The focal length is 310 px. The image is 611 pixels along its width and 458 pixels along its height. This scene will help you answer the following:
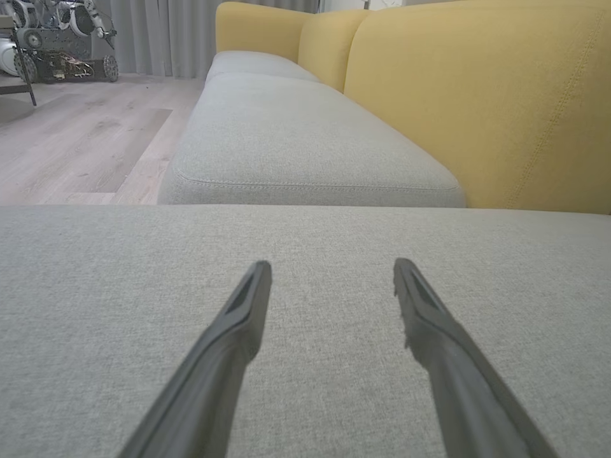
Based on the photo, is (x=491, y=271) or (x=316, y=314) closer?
(x=316, y=314)

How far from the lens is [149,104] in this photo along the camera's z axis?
7.173ft

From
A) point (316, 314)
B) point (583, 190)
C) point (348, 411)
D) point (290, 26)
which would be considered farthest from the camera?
point (290, 26)

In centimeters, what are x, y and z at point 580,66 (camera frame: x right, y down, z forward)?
(42.3, -25.3, 44.1)

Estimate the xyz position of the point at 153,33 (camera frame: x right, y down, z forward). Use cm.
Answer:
(-142.5, -183.8, 304.0)

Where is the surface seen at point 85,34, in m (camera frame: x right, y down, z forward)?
(-1.758, -1.559, 2.596)

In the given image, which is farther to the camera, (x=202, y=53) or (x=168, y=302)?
(x=202, y=53)

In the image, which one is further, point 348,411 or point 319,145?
point 319,145

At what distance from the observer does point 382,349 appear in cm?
18.1

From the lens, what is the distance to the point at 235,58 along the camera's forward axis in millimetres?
1981

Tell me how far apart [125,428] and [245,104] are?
79.7 cm

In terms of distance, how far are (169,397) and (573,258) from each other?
381 millimetres

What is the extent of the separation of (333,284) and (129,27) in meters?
3.71

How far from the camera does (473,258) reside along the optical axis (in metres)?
0.27

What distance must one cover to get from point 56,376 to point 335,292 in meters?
0.16

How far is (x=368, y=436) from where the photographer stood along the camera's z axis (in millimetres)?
140

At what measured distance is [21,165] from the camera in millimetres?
1220

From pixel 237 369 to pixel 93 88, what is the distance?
304.6 centimetres

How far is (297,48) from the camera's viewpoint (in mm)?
2472

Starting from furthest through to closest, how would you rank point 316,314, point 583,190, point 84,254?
point 583,190, point 84,254, point 316,314

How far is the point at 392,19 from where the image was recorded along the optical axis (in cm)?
103.0

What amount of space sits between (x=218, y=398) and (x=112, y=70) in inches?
133.15

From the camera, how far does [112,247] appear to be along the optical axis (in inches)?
10.04
